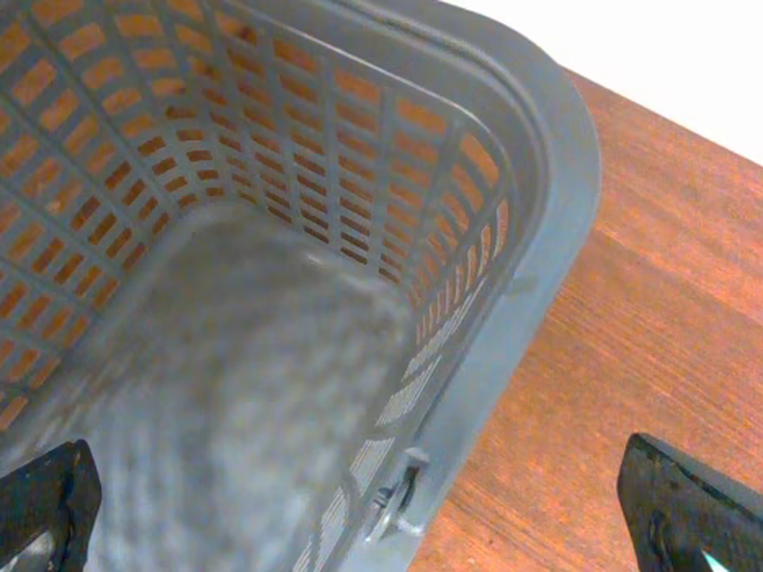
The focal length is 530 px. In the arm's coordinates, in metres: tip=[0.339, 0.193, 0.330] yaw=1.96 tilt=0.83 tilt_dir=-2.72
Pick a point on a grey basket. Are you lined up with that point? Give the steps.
Grey basket: pixel (72, 113)
Going straight down, the gripper lands at: (367, 474)
Error right in the picture ≈ -0.185 m
Error up in the picture ≈ 0.208 m
Picture right, in the arm's axes = (cos(yaw), sin(yaw)) = (cos(1.96), sin(1.96)) = (-0.379, 0.925)
Picture up, in the arm's axes = (-sin(yaw), cos(yaw)) = (-0.925, -0.379)
Move = error right × picture right + error up × picture up = -0.185 × (-0.379, 0.925) + 0.208 × (-0.925, -0.379) = (-0.122, -0.250) m
New position = tip + move = (0.339, 0.193) + (-0.122, -0.250) = (0.217, -0.057) m
Length of the move = √((-0.122)² + (-0.250)²) = 0.278 m
Lined up (within 0.02 m)? 0.278 ≥ 0.02, so no
